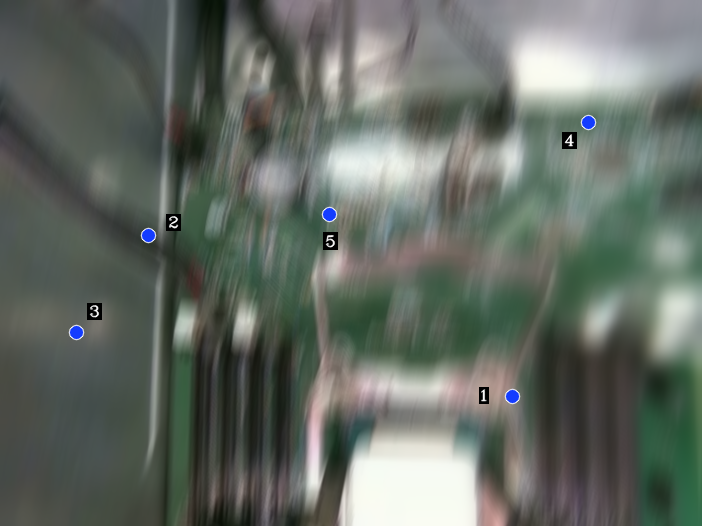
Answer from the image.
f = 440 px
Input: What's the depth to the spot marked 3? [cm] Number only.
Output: 11.7
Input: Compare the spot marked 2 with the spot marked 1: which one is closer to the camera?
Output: spot marked 2
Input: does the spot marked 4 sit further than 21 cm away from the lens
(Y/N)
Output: N
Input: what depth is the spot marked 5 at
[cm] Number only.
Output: 16.4
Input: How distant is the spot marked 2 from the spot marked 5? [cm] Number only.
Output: 6.6
